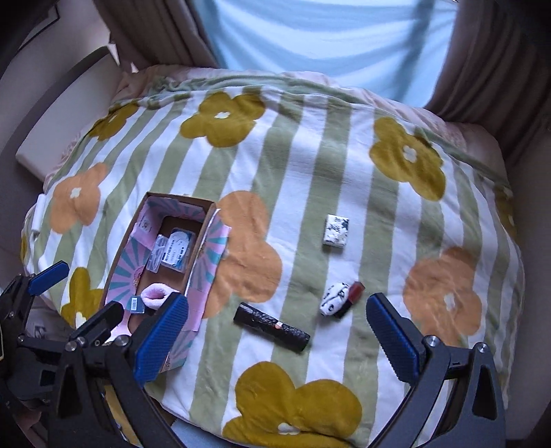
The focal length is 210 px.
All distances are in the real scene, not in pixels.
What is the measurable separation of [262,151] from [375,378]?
57.3 cm

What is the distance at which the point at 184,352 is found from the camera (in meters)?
0.33

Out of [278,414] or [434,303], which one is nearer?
[278,414]

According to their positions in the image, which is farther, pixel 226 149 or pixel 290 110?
pixel 290 110

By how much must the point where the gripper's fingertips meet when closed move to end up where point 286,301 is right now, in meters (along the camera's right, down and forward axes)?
(0.020, 0.092, 0.271)

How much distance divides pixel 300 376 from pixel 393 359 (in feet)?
1.06

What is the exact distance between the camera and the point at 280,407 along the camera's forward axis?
28.6 centimetres

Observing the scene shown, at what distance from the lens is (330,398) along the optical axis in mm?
287

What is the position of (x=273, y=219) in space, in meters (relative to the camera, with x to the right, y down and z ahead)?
(-0.004, -0.036, 0.464)

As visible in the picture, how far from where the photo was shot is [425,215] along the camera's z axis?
408 millimetres

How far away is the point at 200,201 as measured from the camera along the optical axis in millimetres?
376

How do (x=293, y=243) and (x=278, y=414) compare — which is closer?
(x=278, y=414)

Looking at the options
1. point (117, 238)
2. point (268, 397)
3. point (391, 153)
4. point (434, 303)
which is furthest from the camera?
point (391, 153)

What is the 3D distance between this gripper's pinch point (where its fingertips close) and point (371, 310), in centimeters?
5.8

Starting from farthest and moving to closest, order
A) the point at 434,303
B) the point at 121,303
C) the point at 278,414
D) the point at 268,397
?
the point at 434,303
the point at 121,303
the point at 268,397
the point at 278,414

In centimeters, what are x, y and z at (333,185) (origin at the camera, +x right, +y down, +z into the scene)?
(13.6, -11.7, 47.0)

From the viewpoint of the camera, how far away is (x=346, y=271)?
0.42 metres

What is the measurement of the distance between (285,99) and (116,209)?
0.59m

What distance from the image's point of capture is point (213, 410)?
288 mm

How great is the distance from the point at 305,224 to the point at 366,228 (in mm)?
138

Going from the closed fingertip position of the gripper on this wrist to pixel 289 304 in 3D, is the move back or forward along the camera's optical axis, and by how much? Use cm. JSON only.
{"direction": "forward", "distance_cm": 26.8}

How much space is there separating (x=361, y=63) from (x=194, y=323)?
44.11 inches

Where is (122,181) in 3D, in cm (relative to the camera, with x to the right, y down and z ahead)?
(-45.7, -16.2, 49.7)

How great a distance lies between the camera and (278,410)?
281 millimetres

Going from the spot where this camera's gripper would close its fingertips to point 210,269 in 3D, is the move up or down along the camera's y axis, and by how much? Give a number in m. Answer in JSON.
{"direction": "down", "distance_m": 0.030}

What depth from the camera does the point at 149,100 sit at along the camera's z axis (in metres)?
0.62

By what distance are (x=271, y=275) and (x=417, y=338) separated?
35.8 centimetres
